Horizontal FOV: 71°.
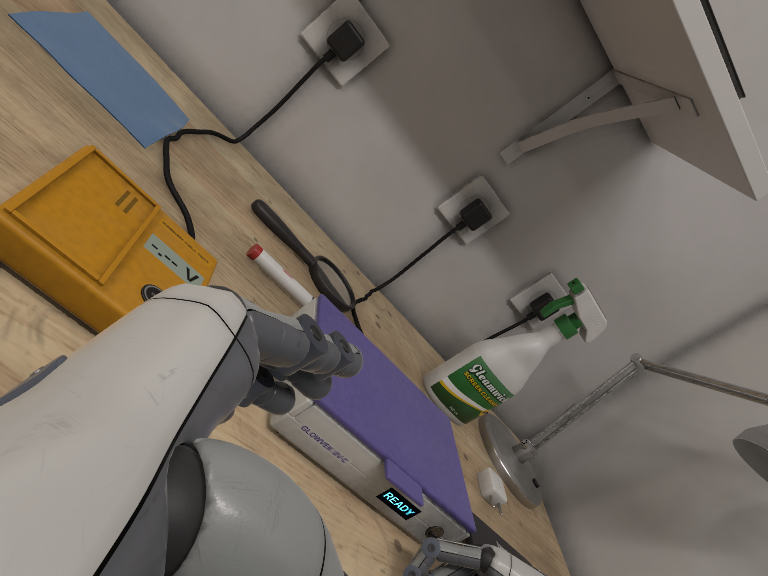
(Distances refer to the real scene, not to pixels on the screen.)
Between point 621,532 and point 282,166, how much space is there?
785 millimetres

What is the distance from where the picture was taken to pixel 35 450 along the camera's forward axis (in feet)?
0.24

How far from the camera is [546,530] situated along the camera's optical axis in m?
0.89

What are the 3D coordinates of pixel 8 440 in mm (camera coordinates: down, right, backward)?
(21, -51, -73)

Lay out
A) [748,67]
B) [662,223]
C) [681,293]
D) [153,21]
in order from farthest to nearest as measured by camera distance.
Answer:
[681,293] → [662,223] → [748,67] → [153,21]

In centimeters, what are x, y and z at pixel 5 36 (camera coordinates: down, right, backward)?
(-20.6, -31.0, -44.0)

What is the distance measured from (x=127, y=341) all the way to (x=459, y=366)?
0.69 metres

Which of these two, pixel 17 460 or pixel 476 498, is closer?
pixel 17 460

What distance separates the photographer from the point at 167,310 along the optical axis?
11.8 cm

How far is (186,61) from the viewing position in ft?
2.32

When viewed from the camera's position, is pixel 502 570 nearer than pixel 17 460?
No

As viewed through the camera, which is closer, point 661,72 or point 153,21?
point 661,72

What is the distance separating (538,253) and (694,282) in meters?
0.30

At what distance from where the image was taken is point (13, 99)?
1.320ft

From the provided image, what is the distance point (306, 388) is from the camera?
0.22 m

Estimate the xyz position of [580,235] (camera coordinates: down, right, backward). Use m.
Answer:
(-0.086, 0.322, -0.880)

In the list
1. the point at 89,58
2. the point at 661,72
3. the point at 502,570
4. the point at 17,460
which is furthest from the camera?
the point at 661,72

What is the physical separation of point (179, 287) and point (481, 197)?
73.3cm

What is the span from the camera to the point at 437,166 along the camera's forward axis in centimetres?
80.4

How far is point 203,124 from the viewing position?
68.1 cm

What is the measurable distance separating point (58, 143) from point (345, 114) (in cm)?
41.5

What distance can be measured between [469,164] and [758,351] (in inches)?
23.94

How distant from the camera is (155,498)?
0.265 ft
